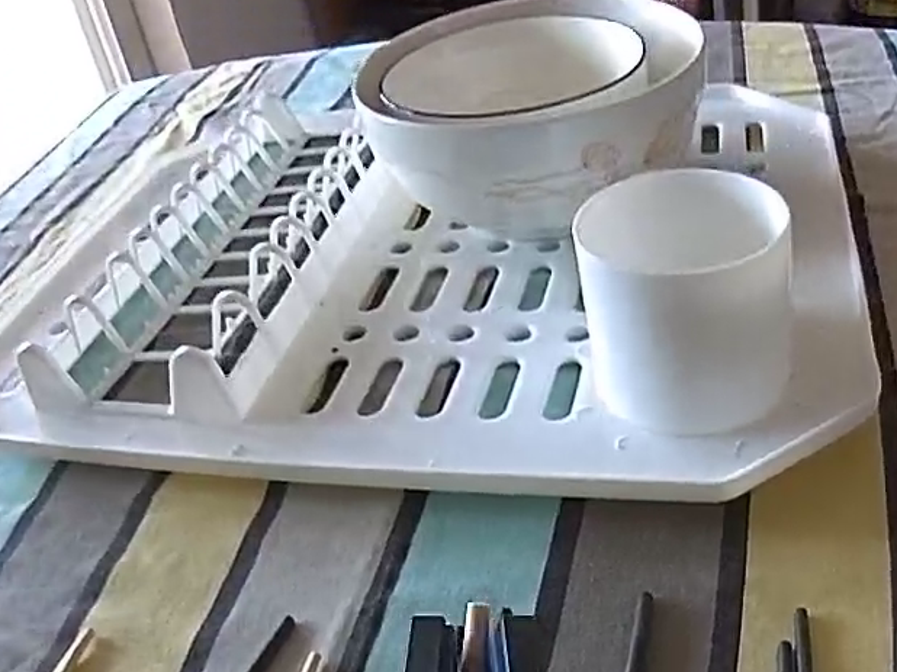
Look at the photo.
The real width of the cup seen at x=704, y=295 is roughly 0.062 meters.
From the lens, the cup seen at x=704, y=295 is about 0.240 meters away.
